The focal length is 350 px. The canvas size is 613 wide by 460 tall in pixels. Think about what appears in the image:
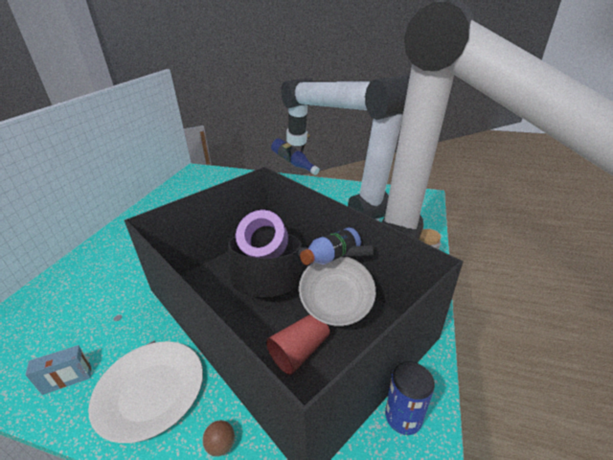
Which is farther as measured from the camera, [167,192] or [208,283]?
[167,192]

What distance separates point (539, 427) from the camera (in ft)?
4.811

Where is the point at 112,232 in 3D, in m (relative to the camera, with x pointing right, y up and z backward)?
(-0.635, -0.008, -1.135)

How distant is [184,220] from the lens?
2.910 ft

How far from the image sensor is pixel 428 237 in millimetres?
892

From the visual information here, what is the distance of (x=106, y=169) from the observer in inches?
44.99

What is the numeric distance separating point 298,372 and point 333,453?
6.53 inches

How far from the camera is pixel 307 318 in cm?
72.3

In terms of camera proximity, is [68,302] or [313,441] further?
[68,302]

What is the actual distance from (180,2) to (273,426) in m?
2.711

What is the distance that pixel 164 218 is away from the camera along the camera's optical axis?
846mm

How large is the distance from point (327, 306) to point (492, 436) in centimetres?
122.0

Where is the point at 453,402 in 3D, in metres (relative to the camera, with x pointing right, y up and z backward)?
(0.273, -0.321, -0.644)

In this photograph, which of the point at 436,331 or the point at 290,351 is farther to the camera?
the point at 436,331

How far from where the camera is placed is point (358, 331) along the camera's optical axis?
2.562 feet

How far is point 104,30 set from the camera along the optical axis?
2.250 m

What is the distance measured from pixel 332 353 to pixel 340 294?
124 millimetres
